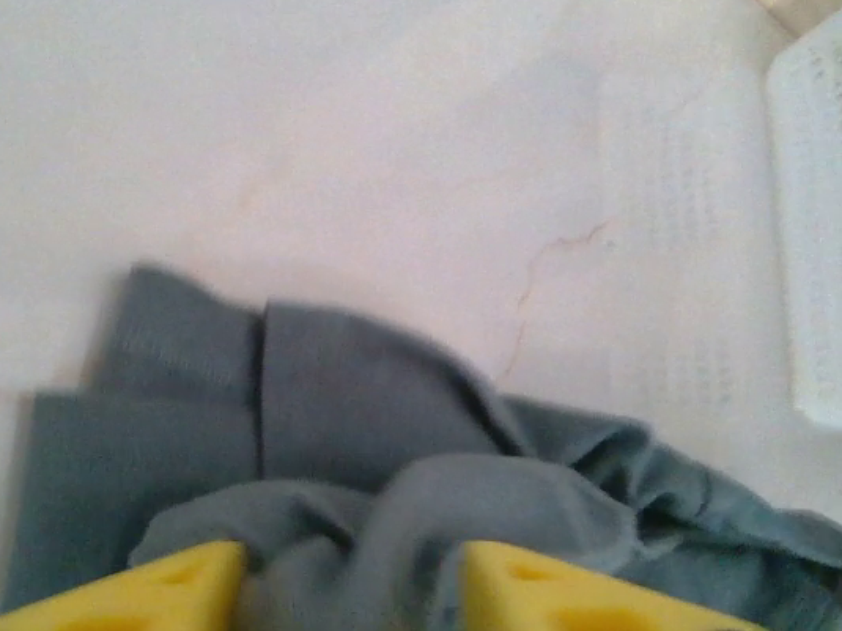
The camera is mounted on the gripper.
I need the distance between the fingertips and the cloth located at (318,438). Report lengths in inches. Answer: approx 3.0 in
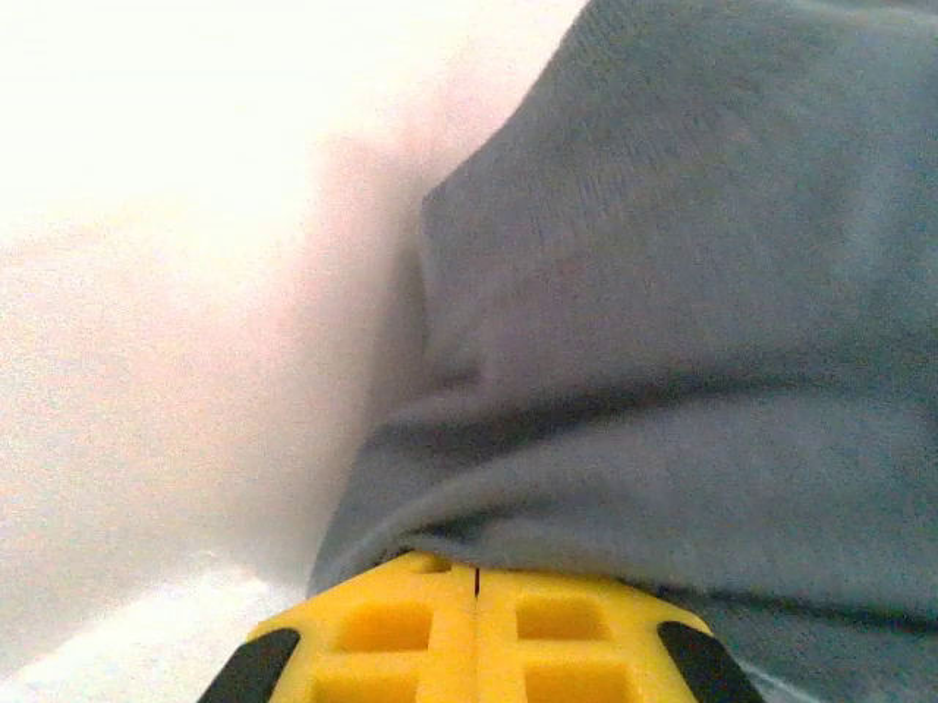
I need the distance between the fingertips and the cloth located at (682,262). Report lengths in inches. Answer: approx 2.2 in
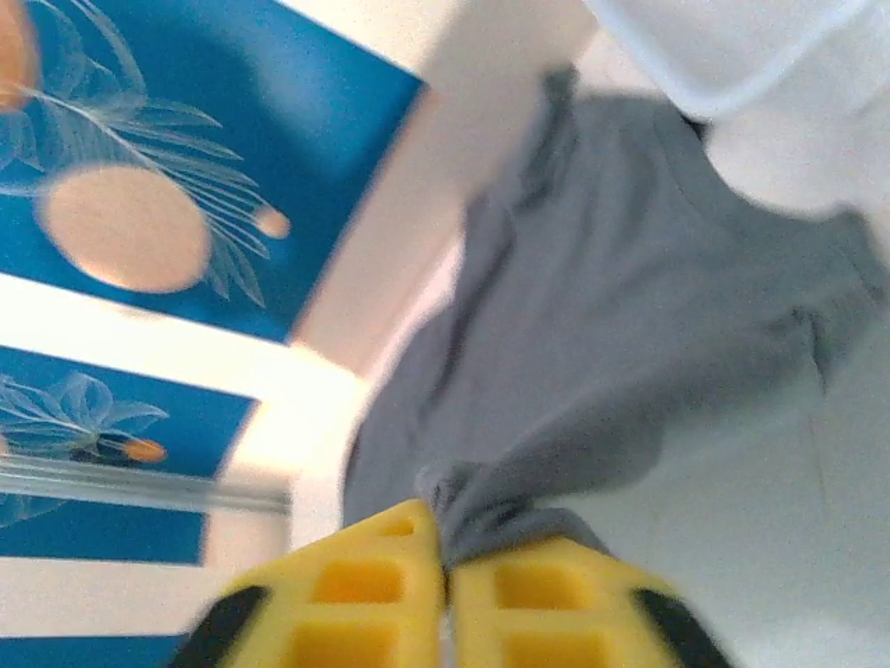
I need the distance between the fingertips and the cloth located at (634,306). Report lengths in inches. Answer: approx 13.5 in
